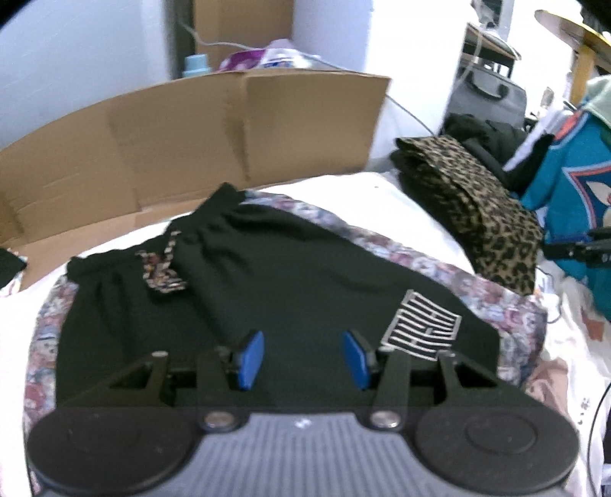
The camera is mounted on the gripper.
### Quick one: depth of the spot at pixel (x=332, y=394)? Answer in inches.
9.5 in

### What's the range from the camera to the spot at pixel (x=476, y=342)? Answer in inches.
10.6 in

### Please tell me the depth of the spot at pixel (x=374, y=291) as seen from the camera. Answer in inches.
13.1 in

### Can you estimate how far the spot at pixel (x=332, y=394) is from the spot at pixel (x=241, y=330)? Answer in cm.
10.9 cm

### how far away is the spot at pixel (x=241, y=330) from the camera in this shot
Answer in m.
0.273 m

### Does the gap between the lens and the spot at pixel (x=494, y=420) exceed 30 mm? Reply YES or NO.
YES

